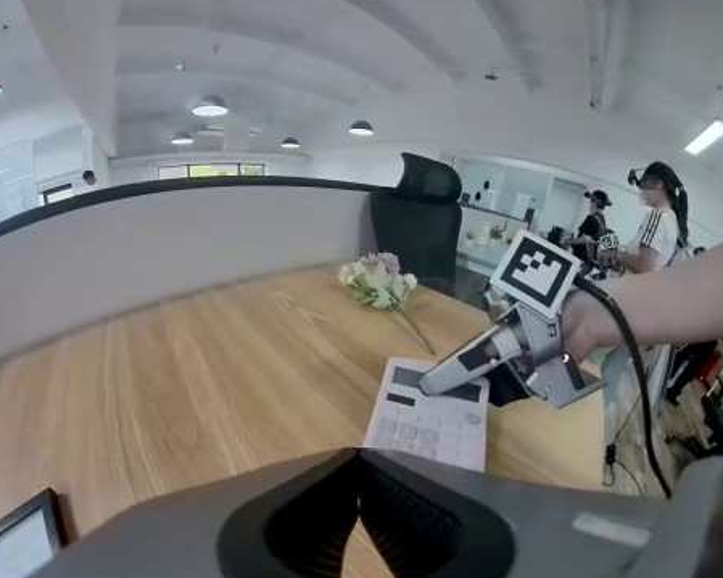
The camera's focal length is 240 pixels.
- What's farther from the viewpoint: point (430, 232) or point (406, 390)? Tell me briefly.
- Point (430, 232), it's more distant.
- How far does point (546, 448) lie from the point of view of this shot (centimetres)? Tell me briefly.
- 22.2 cm.
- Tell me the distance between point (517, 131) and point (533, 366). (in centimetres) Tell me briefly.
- Somewhere around 580.0 cm.
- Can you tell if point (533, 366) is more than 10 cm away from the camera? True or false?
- True.
